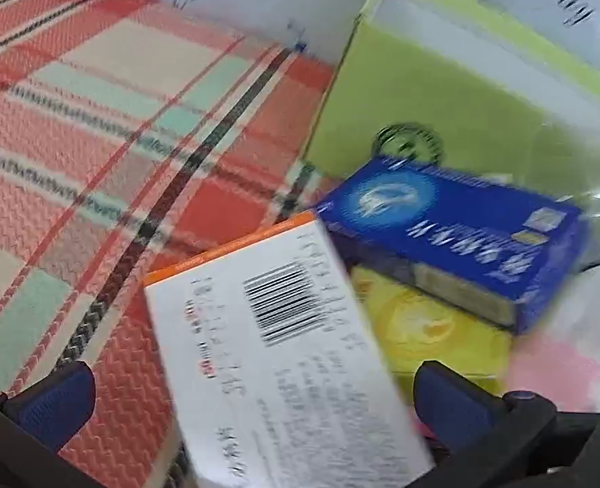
Seen from the camera, the surface at <251, 303> lies at a depth of 16.2 centimetres.
Seen from the camera, the surface at <455, 179> lies at a depth of 20.3 centimetres.
Seen from the camera, the surface at <579, 258> lies at a depth of 17.0 centimetres.
Seen from the camera, the surface at <97, 378> lies at a depth of 15.8 centimetres.
Seen from the camera, the surface at <378, 188> lies at a depth of 21.3 centimetres.
Seen from the camera, the surface at <277, 3> lies at a depth of 35.5 centimetres.
